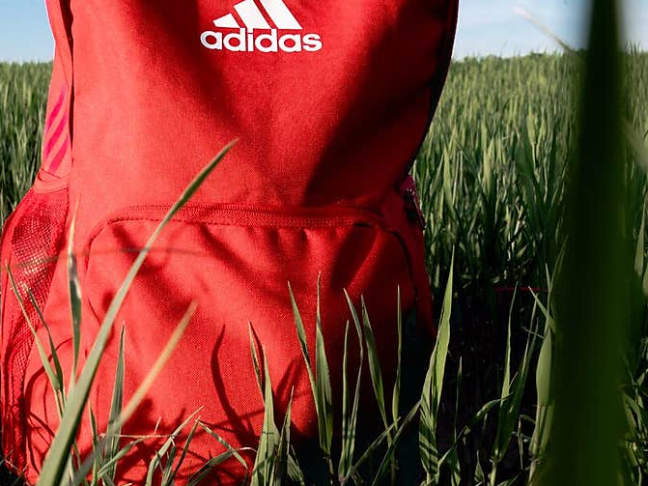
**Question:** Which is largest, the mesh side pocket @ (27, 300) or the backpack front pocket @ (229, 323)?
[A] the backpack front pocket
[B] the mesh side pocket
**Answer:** A

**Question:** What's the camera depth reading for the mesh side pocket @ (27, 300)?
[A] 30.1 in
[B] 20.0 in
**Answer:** A

